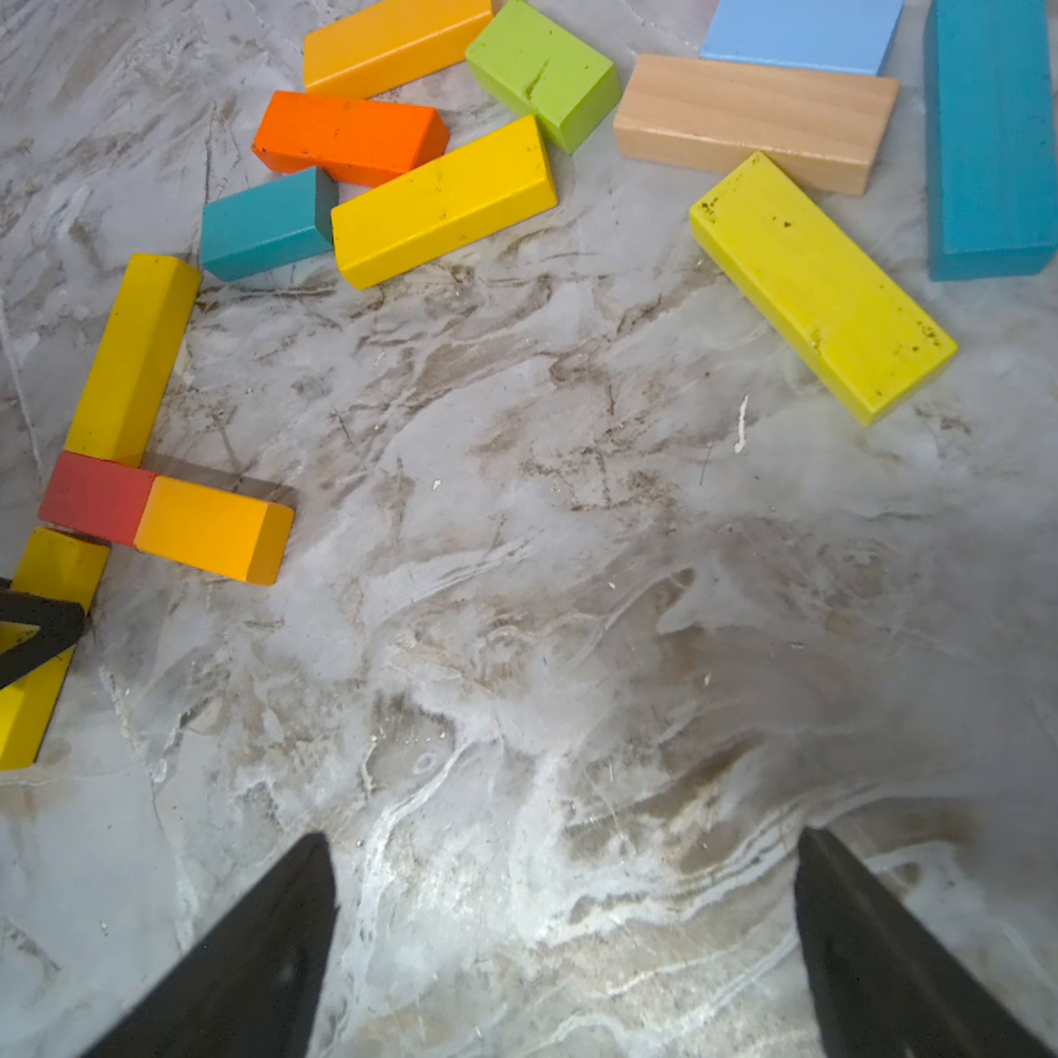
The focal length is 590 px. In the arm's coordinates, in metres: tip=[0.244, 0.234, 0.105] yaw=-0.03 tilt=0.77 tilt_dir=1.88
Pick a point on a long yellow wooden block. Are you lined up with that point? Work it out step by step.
Long yellow wooden block: at (160, 284)
Spot straight below the gripper: (662, 784)
Error right in the image ~ -0.215 m
Error up in the image ~ 0.189 m
Image right, in the arm's axes = (cos(yaw), sin(yaw)) = (cos(-0.03), sin(-0.03)) = (1.000, -0.030)
Image up, in the arm's axes = (-sin(yaw), cos(yaw)) = (0.030, 1.000)
Move = error right * image right + error up * image up = -0.215 * (1.000, -0.030) + 0.189 * (0.030, 1.000) = (-0.209, 0.195) m
Target = tip + move = (0.244, 0.234) + (-0.209, 0.195) = (0.035, 0.429) m
Length of the move = sqrt((-0.209)**2 + 0.195**2) = 0.286 m
Lined up (within 0.02 m)? 0.286 >= 0.02, so no
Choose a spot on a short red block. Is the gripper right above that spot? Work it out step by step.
Short red block: at (95, 494)
Spot straight below the gripper: (662, 784)
Error right in the image ~ -0.232 m
Error up in the image ~ 0.099 m
Image right, in the arm's axes = (cos(yaw), sin(yaw)) = (cos(-0.03), sin(-0.03)) = (1.000, -0.030)
Image up, in the arm's axes = (-sin(yaw), cos(yaw)) = (0.030, 1.000)
Move = error right * image right + error up * image up = -0.232 * (1.000, -0.030) + 0.099 * (0.030, 1.000) = (-0.229, 0.106) m
Target = tip + move = (0.244, 0.234) + (-0.229, 0.106) = (0.015, 0.340) m
Length of the move = sqrt((-0.229)**2 + 0.106**2) = 0.252 m
Lined up (within 0.02 m)? 0.252 >= 0.02, so no
